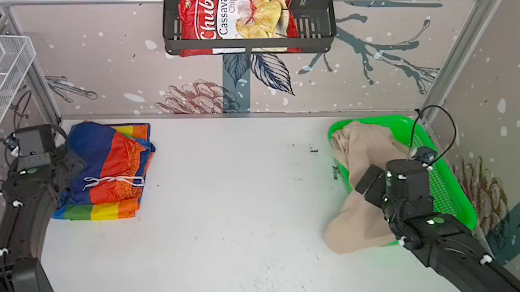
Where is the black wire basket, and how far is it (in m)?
(317, 23), 0.972 m
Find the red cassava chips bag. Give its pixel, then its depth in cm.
(210, 8), 91.0 cm
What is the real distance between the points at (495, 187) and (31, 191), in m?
1.047
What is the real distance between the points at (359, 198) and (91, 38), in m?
0.818
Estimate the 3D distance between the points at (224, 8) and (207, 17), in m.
0.045
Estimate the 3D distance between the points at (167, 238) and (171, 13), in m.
0.550
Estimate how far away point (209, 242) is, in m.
0.961
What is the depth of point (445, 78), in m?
1.156
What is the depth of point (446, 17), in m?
1.046
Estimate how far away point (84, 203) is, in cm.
99.7
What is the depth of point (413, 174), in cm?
64.0
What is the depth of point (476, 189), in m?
1.047
